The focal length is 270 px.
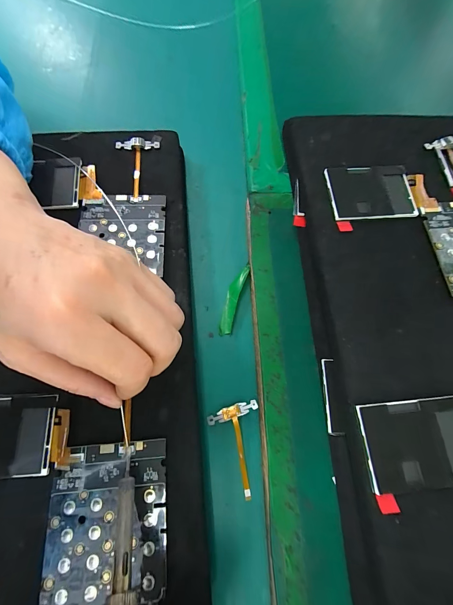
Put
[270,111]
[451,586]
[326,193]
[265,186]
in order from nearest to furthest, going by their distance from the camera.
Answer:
[451,586] < [326,193] < [265,186] < [270,111]

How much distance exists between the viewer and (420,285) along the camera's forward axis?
0.18 m

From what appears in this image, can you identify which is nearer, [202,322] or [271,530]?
[271,530]

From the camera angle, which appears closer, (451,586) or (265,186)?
(451,586)

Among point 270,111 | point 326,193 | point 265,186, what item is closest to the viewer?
point 326,193

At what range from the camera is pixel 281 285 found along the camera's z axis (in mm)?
203

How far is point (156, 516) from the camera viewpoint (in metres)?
0.15

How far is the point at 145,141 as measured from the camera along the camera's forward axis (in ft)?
0.74

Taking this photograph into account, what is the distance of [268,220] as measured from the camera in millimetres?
219

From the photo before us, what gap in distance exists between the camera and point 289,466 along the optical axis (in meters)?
0.16

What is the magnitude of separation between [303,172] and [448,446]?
0.20 m

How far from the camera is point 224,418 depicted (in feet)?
0.60

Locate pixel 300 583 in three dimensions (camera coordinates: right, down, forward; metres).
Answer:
(0.040, 0.151, 0.146)

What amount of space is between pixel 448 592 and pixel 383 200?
0.728ft

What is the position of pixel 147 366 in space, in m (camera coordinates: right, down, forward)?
(-0.038, 0.030, 0.129)

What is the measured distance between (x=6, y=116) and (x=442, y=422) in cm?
31.3

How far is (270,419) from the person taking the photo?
172 millimetres

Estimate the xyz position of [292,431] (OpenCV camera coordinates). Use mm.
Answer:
(41, 81, 170)

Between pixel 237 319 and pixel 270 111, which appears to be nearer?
pixel 237 319

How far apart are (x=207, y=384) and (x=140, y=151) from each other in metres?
0.20

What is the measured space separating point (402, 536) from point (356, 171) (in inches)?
8.84

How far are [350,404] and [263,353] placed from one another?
60 millimetres

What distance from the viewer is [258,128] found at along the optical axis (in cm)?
25.0
